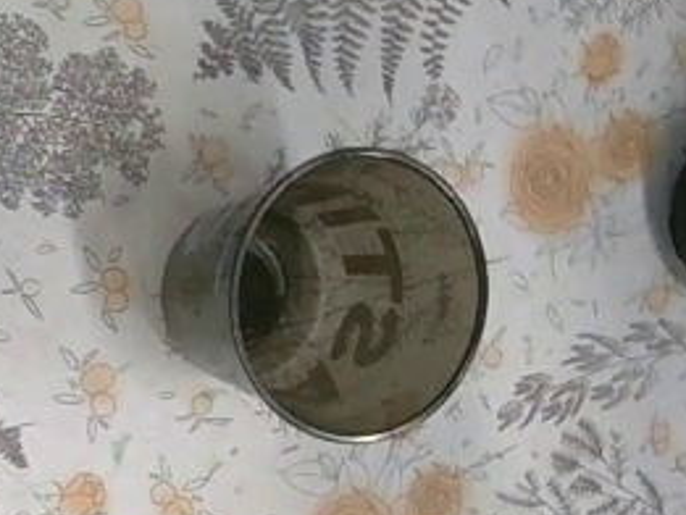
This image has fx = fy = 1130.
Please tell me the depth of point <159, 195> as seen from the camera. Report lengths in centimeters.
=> about 41.8 centimeters
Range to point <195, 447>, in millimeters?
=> about 425 millimeters
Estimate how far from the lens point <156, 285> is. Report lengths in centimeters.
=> about 41.7 centimeters
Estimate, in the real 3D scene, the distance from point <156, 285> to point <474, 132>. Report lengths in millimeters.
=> about 151 millimeters
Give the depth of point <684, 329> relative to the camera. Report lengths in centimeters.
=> about 54.8 centimeters
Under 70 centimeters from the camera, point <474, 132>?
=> yes
